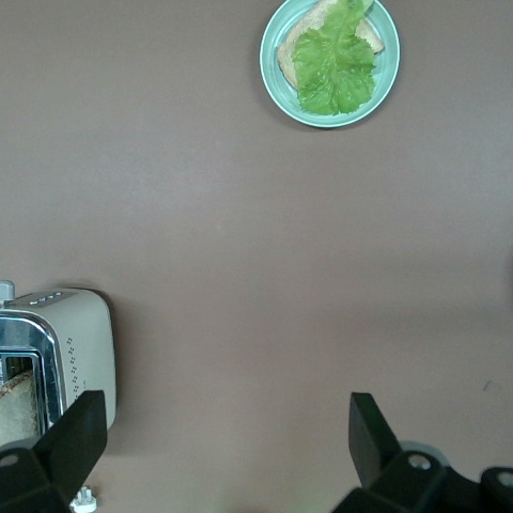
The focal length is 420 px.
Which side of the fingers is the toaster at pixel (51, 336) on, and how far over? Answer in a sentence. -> That's 241mm to the left.
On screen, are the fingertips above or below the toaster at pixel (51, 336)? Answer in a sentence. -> The fingertips appear below the toaster at pixel (51, 336) in the shot.
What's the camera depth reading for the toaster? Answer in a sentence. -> The depth is 513mm.
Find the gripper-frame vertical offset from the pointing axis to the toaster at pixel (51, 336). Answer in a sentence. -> It's 62mm down.
